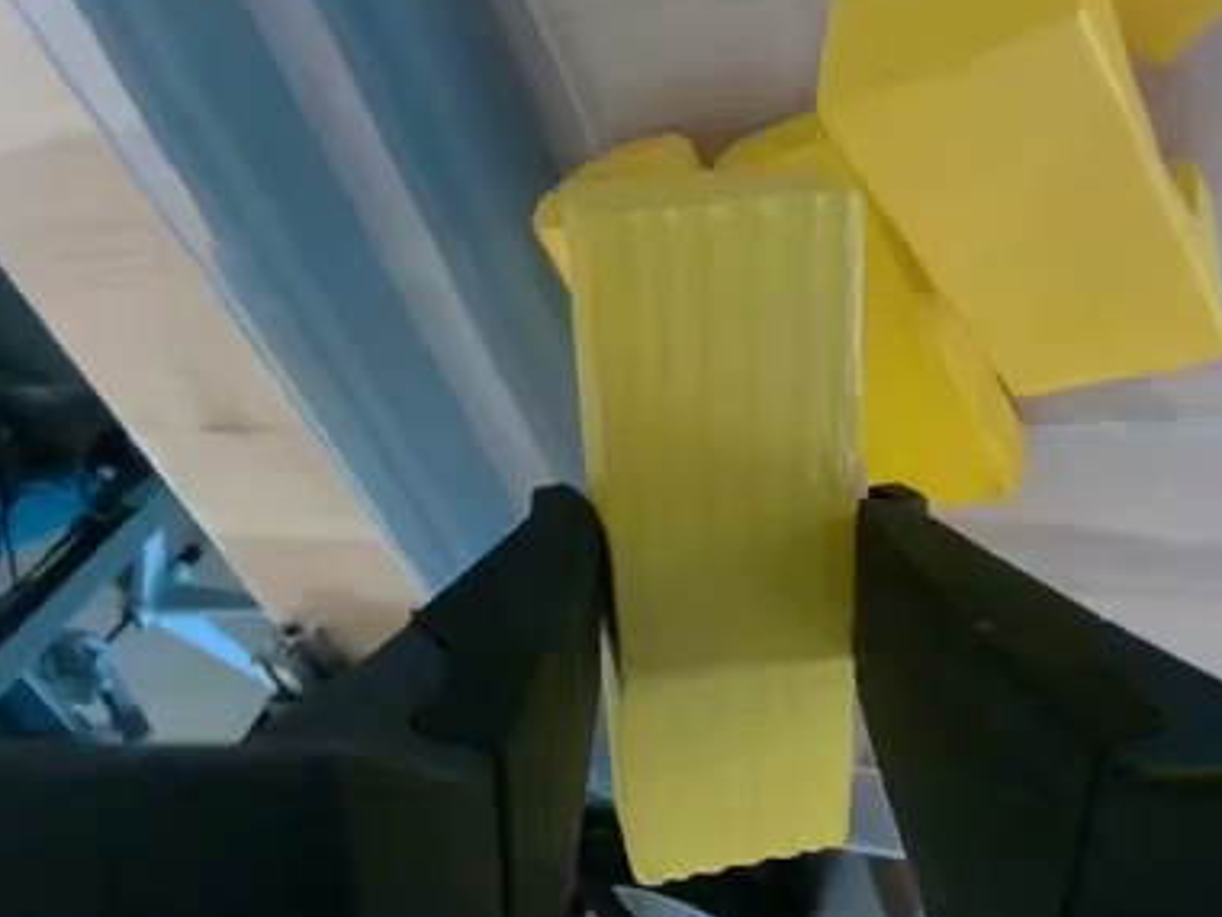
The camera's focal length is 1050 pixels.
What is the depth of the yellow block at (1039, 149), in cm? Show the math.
Real size ≈ 2.9 cm
Opposite edges: (884, 215), (1142, 107)
Size in the image = √((1142 - 884)² + (215 - 107)²) = 280 px
Depth = focal length × real size / size in the image = 1050 × 2.9 / 280 = 10.9 cm
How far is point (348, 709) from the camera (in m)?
0.063
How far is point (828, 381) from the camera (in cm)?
9.6
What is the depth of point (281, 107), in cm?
18.0
